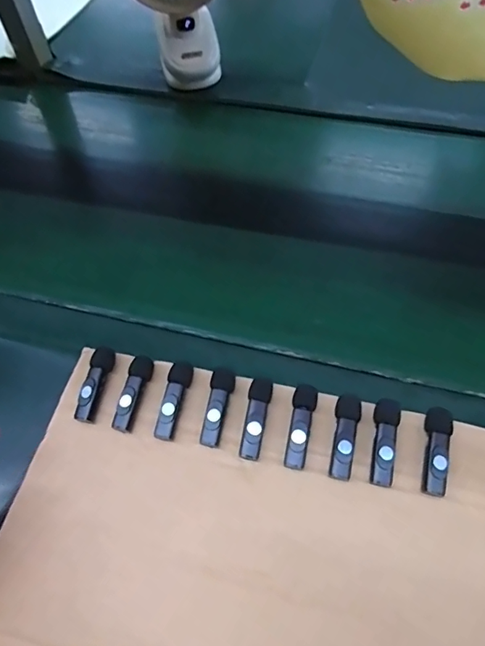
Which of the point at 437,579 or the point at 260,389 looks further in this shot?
the point at 260,389

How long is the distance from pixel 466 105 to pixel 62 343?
60.7 cm

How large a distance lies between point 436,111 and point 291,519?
590mm

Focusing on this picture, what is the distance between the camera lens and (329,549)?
1.091ft

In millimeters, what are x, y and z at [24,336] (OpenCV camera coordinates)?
(-233, 15, 505)

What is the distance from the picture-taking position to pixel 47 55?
736mm

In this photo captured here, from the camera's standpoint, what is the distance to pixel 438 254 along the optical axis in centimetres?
56.0

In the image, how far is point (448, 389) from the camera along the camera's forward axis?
0.44 m

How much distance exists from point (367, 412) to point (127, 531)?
0.20 metres

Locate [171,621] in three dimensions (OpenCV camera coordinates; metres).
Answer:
(-0.048, 0.202, 0.319)

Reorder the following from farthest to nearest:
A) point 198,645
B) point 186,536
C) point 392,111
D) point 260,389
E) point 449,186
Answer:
point 392,111
point 449,186
point 260,389
point 186,536
point 198,645

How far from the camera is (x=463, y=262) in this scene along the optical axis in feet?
1.81

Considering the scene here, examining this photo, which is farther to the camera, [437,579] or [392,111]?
[392,111]

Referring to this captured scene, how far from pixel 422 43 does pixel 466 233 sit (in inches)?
14.96

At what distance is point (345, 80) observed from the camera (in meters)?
0.69

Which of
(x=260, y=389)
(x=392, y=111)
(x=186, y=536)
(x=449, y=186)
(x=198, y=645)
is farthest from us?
(x=392, y=111)

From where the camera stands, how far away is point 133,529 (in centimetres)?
34.6

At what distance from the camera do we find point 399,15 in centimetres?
20.9

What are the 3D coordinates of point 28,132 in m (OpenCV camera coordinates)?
(-0.412, -0.367, 0.909)

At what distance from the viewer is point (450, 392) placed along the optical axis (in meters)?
0.44

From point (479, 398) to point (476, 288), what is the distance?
6.10 inches

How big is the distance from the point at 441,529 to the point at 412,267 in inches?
12.50

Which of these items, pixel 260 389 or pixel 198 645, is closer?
pixel 198 645
